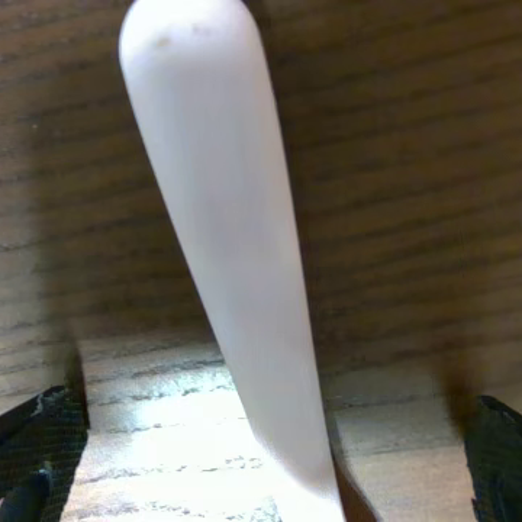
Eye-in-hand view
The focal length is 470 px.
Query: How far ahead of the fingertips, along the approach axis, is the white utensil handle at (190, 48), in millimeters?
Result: 8 mm forward.
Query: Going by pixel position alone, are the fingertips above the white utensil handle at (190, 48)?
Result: No.
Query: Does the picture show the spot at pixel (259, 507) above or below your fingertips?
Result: Below.
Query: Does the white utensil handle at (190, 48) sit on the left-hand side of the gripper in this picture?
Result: yes
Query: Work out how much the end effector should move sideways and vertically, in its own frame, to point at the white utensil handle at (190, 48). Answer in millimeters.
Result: 12 mm left / 71 mm up.
